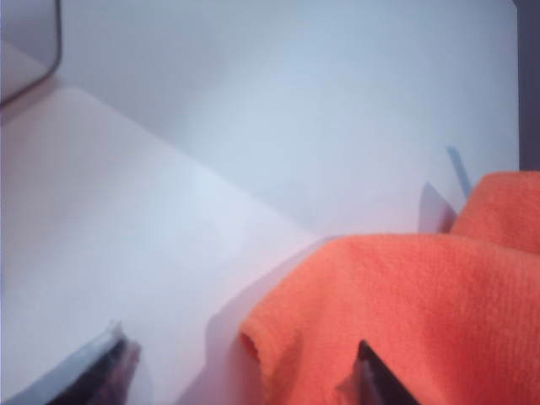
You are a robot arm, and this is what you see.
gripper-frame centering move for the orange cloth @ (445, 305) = right 7.8 centimetres and down 3.4 centimetres
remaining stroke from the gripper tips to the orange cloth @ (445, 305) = 5.4 centimetres
